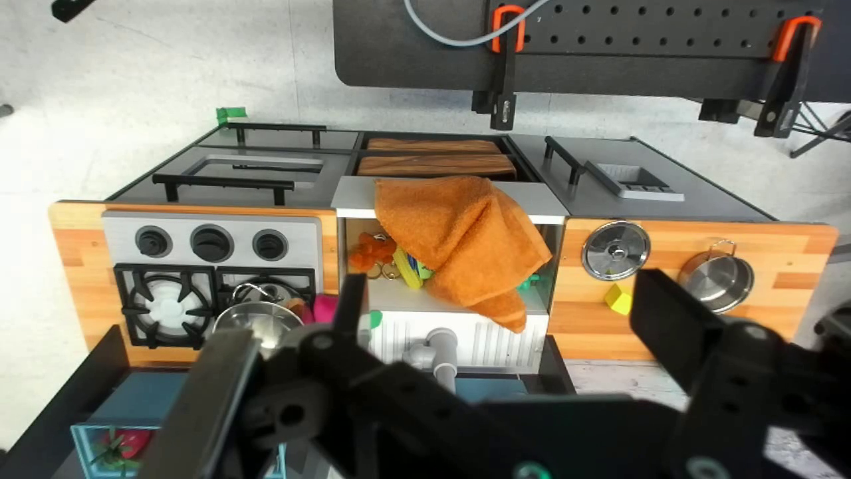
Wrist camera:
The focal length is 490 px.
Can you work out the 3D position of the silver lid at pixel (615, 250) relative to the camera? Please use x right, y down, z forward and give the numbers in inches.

(11.3, 0.6, 28.8)

